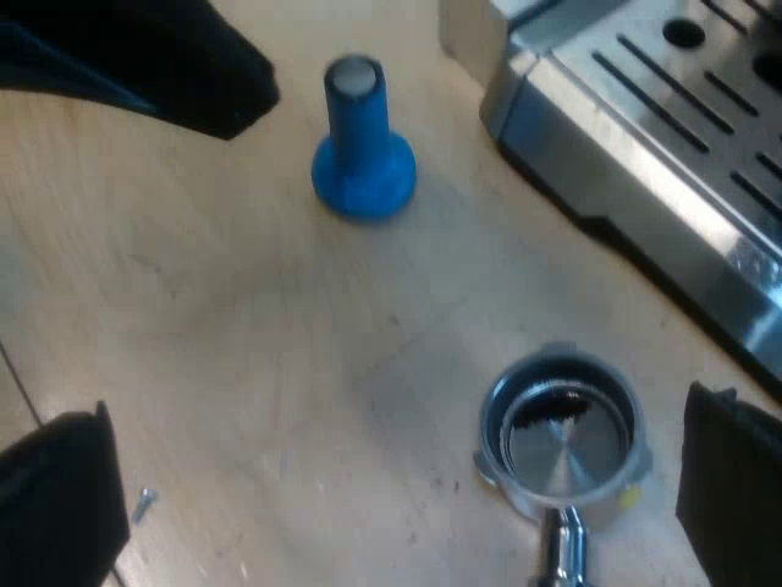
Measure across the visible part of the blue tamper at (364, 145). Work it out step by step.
Actual size ≈ 7.7 cm
Edge pixels: (364, 55), (364, 220)
Size in pixels = 220 - 55 = 165 px
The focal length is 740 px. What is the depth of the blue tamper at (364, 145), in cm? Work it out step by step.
Depth = focal length * actual size / size in pixels = 740 * 7.7 / 165 = 34.5 cm
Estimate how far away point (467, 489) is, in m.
0.30
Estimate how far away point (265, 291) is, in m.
0.34
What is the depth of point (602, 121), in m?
0.31
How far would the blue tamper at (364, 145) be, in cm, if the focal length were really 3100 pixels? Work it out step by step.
Depth = focal length * actual size / size in pixels = 3100 * 7.7 / 165 = 144.7 cm
